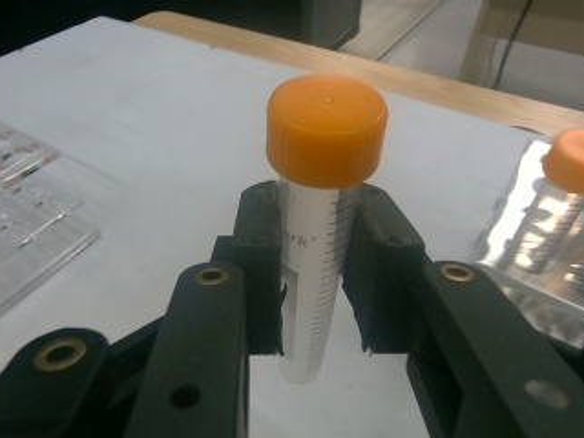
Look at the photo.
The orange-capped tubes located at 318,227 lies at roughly 74 mm from the camera.
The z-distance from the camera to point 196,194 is 294 mm.
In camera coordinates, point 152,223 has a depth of 274 mm.
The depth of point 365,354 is 209 mm.
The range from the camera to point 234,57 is 452 mm.
